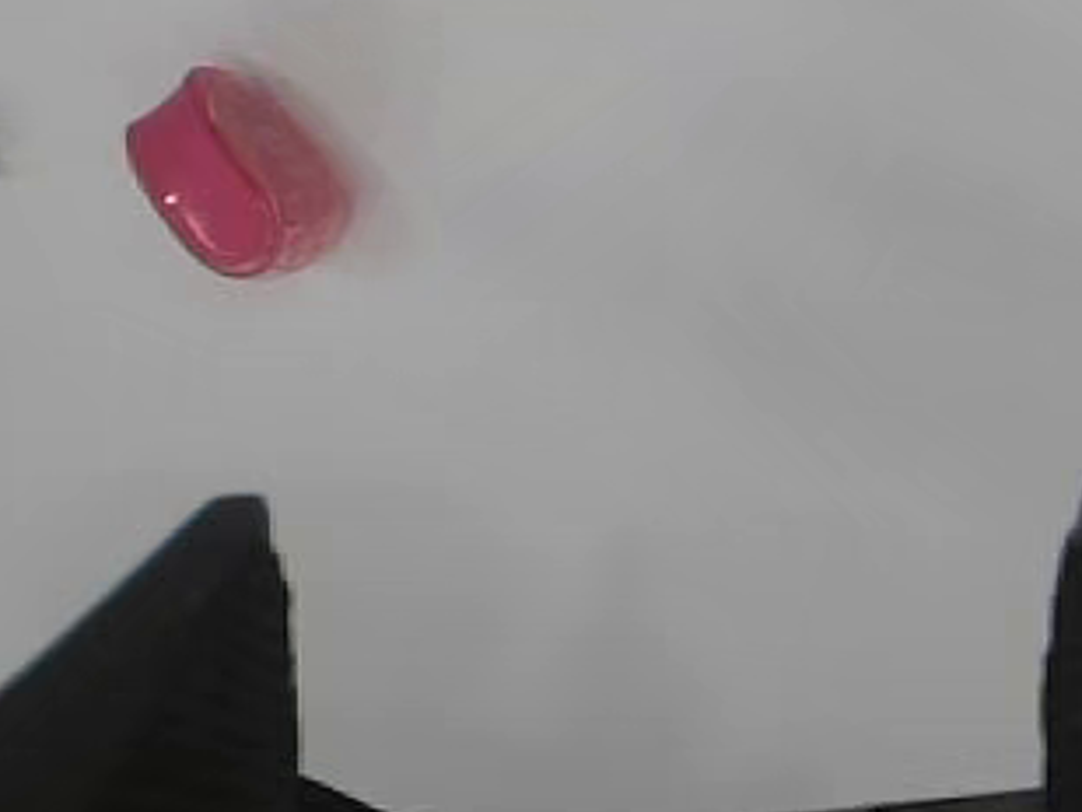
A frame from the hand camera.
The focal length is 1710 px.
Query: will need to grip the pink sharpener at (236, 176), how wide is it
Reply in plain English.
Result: The pink sharpener at (236, 176) is roughly 1.5 in across.
